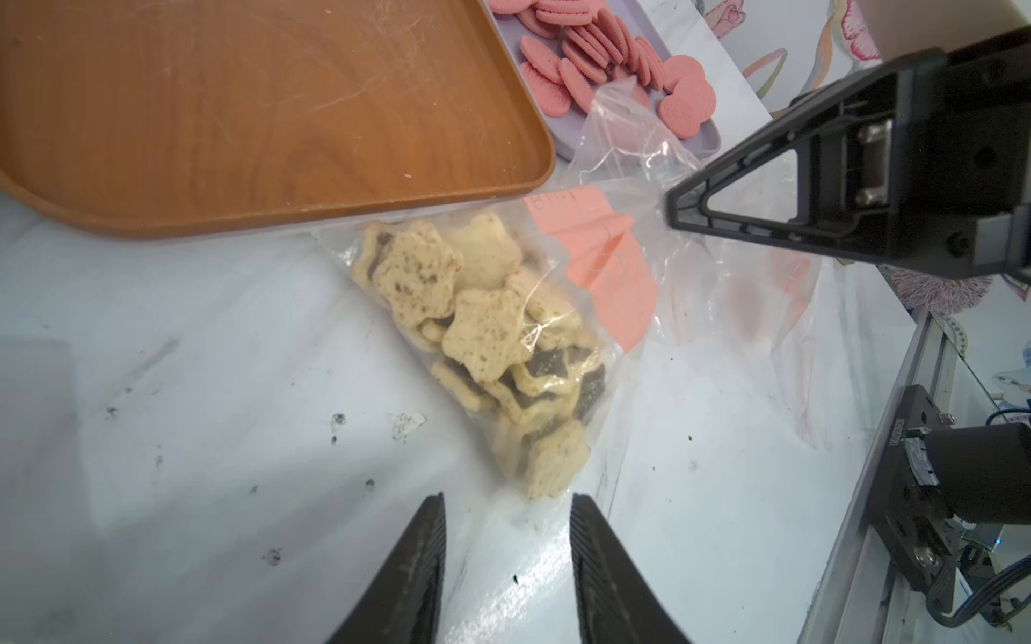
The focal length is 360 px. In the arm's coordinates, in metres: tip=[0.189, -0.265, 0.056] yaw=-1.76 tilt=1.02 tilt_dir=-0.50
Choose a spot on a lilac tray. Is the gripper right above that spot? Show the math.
Lilac tray: pixel (564, 126)
Where the gripper would land: (455, 516)
Gap right in the image ≈ 0.059 m
Gap up in the image ≈ 0.223 m
Image right, in the arm's axes = (cos(yaw), sin(yaw)) = (cos(-1.76), sin(-1.76)) = (-0.188, -0.982)
Image up, in the arm's axes = (-sin(yaw), cos(yaw)) = (0.982, -0.188)
Move = gap right × image right + gap up × image up = 0.059 × (-0.188, -0.982) + 0.223 × (0.982, -0.188) = (0.208, -0.100) m
Goal = tip + move = (0.189, -0.265) + (0.208, -0.100) = (0.397, -0.365) m
Length of the move = √(0.208² + (-0.100)²) = 0.231 m
Lined up (within 0.02 m)? 0.231 ≥ 0.02, so no
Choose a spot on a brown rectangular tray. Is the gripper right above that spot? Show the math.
Brown rectangular tray: pixel (188, 117)
Where the gripper would land: (455, 516)
Gap right in the image ≈ -0.119 m
Gap up in the image ≈ 0.128 m
Image right, in the arm's axes = (cos(yaw), sin(yaw)) = (cos(-1.76), sin(-1.76)) = (-0.188, -0.982)
Image up, in the arm's axes = (-sin(yaw), cos(yaw)) = (0.982, -0.188)
Move = gap right × image right + gap up × image up = -0.119 × (-0.188, -0.982) + 0.128 × (0.982, -0.188) = (0.148, 0.093) m
Goal = tip + move = (0.189, -0.265) + (0.148, 0.093) = (0.337, -0.172) m
Length of the move = √(0.148² + 0.093²) = 0.175 m
Lined up (within 0.02 m)? 0.175 ≥ 0.02, so no
